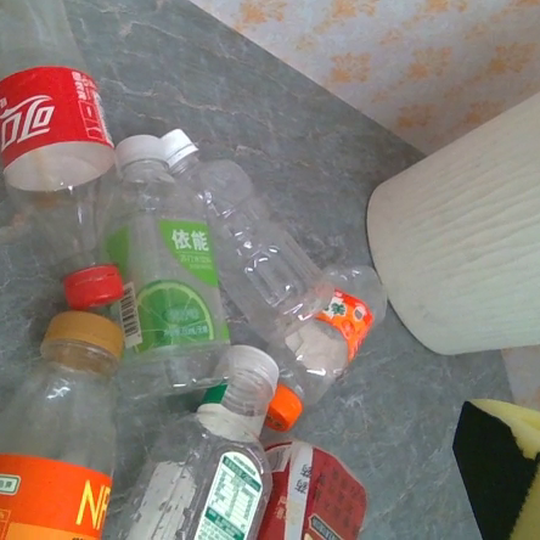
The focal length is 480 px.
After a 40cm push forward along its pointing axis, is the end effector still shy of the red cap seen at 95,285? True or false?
false
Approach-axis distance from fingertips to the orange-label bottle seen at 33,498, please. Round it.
about 2in
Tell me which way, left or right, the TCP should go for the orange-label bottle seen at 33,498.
left
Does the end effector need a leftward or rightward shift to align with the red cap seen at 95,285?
left
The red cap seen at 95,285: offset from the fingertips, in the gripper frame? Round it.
3in left, 2in down, 6in forward
